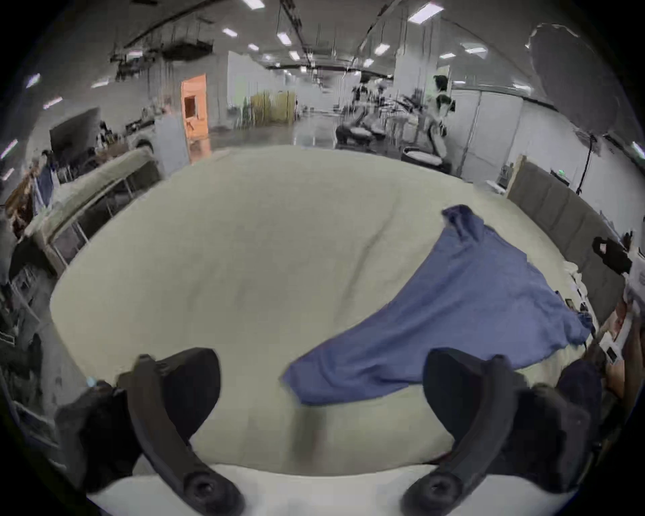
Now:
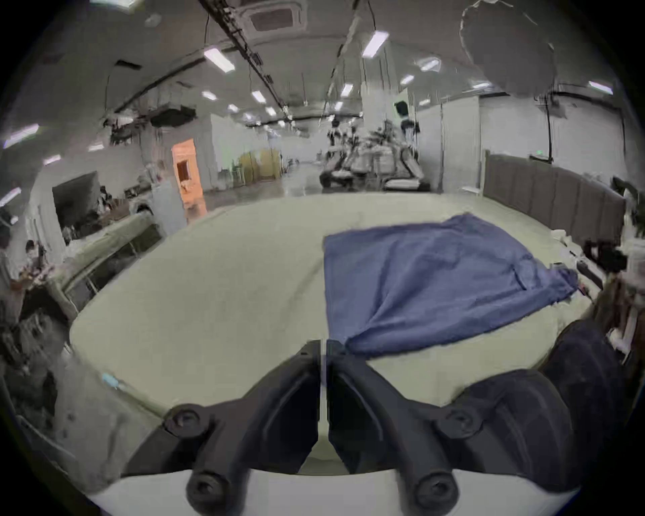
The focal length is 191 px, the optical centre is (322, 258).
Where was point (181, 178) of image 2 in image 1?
[188, 114]
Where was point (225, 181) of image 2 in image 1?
[234, 120]
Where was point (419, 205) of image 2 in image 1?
[450, 190]
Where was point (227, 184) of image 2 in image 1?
[236, 123]
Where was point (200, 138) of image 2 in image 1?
[213, 74]
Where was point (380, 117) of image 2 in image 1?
[412, 85]
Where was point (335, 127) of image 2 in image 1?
[362, 83]
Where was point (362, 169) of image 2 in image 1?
[382, 131]
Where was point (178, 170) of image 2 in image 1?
[185, 106]
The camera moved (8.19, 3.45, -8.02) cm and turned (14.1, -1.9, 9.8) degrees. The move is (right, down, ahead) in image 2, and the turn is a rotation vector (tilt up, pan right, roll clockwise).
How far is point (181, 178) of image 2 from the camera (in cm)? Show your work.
Match in image 1: (188, 114)
Lens distortion: too large to triangulate
Depth by eye ≈ 573.4 cm
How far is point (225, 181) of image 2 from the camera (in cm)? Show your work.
Match in image 1: (234, 120)
Lens distortion: too large to triangulate
Depth by eye ≈ 609.7 cm
